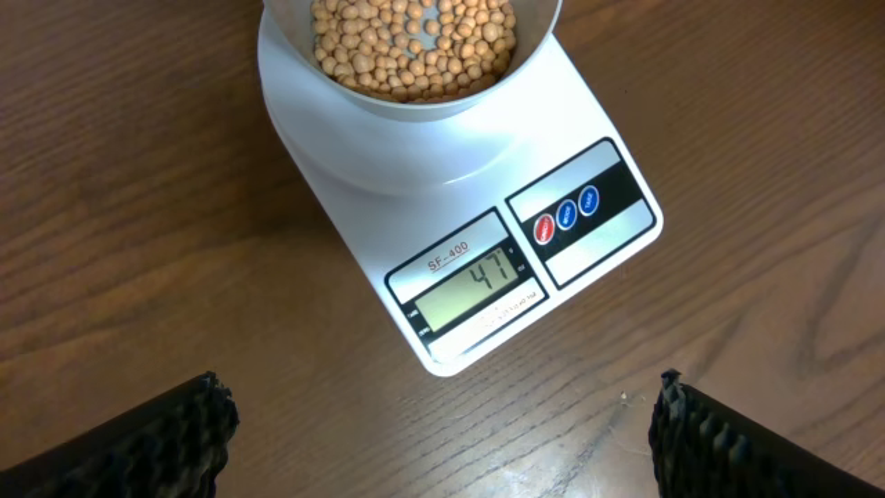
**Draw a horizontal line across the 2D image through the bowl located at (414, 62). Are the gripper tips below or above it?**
below

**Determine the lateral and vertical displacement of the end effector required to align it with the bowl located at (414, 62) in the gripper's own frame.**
left: 14mm, up: 59mm

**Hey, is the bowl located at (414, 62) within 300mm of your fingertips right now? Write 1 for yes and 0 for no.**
1

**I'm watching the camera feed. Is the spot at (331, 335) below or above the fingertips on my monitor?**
above

